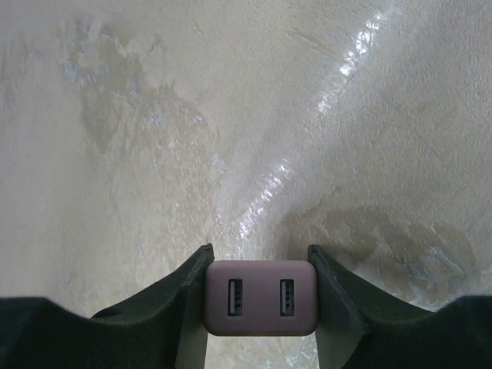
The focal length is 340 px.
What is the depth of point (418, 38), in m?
0.12
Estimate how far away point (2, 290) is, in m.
0.39
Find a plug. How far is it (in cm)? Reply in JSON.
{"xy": [259, 292], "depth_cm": 11.1}
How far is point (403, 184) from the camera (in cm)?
13.2
